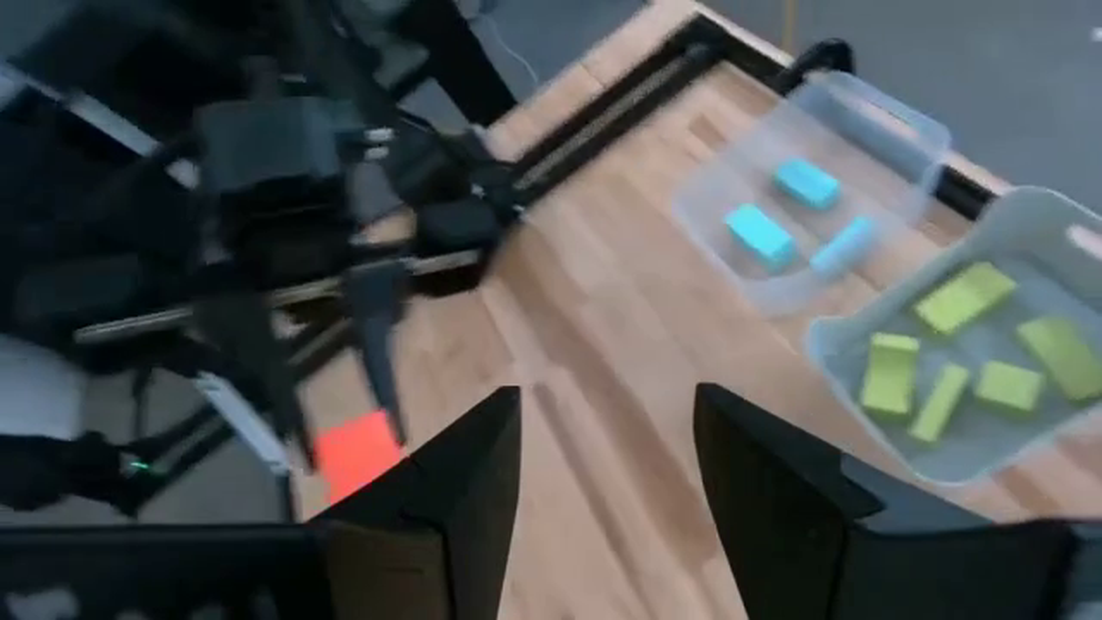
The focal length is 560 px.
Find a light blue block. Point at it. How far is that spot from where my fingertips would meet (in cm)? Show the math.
Where the fingertips would meet: pixel (616, 406), depth ≈ 10.9 cm
Light blue block: pixel (755, 229), depth ≈ 51.1 cm
Forward = object depth − fingertip depth = 51.1 − 10.9 = 40.2 cm
Right of the fingertips ≈ 16.6 cm
Down from the fingertips ≈ -9.4 cm
Distance = √(forward² + right² + down²) = √(40.2² + 16.6² + (-9.4)²) = 44.5 cm
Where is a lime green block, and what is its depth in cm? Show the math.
Location: (982, 286)
Edges: (928, 323), (1000, 273)
Span in pixels = √((1000 − 928)² + (323 − 273)²) = 88 px
Physical span ≈ 6.4 cm
Distance = focal length × physical span / span in pixels = 560 × 6.4 / 88 = 40.7 cm
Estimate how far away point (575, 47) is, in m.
2.233
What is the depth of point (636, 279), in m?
0.585
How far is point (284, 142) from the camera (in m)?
0.226
